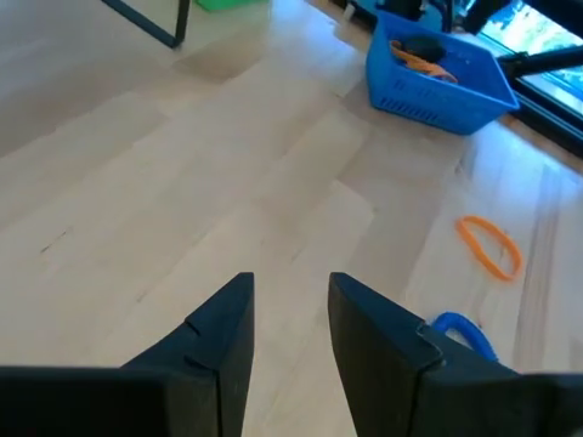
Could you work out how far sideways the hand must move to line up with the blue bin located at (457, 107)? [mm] Right: 204 mm.
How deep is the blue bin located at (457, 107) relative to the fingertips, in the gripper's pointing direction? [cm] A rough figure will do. Around 33 cm.
